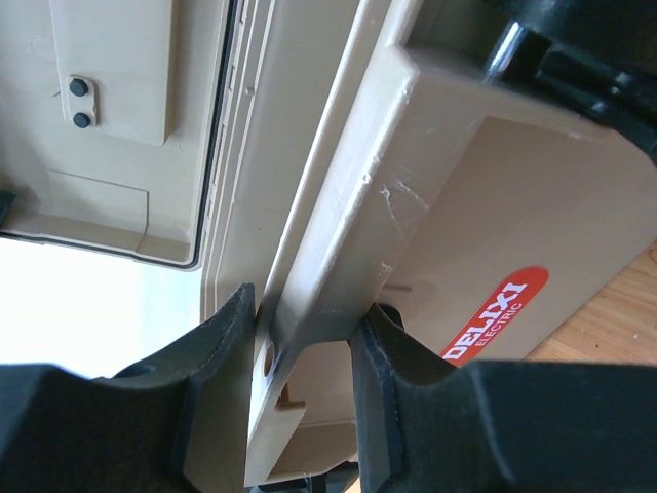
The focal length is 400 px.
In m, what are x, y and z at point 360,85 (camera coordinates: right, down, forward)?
(0.007, -0.032, 0.082)

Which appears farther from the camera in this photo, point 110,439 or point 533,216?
point 533,216

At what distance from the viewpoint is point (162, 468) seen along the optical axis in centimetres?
6.2

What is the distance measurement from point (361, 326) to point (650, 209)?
0.438 ft

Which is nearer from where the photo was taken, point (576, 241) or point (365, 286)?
point (365, 286)

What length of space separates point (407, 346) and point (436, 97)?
0.053 m

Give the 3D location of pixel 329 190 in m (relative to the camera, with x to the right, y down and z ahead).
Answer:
(0.001, -0.012, 0.091)

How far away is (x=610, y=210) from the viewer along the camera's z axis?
0.482 feet

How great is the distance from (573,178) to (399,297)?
0.067m

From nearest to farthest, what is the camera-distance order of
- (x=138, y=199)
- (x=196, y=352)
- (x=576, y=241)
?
1. (x=196, y=352)
2. (x=576, y=241)
3. (x=138, y=199)

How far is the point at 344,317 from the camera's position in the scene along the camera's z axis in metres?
0.109

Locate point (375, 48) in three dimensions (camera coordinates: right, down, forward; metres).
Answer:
(0.010, -0.038, 0.078)

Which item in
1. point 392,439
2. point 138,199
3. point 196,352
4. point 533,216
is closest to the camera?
point 392,439

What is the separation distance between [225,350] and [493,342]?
15.5 centimetres

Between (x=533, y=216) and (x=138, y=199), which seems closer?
(x=533, y=216)

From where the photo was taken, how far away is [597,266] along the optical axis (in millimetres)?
182

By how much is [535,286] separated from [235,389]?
0.135 m

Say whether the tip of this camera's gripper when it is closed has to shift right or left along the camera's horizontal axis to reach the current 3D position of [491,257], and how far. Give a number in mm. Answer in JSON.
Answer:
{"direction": "right", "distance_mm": 66}

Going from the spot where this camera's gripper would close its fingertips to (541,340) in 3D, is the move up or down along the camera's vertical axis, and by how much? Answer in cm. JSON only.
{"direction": "down", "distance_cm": 3.6}

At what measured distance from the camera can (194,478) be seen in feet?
0.238

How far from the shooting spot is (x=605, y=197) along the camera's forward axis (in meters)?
0.139

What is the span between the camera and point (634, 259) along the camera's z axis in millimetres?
191

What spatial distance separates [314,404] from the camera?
17.0cm

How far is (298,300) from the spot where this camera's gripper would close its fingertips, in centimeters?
4.5

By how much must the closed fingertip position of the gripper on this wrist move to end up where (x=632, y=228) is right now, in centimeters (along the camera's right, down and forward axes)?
(13.5, -2.6, 1.6)

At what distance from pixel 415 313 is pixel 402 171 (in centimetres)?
8.9

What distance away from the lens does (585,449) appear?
3.0cm
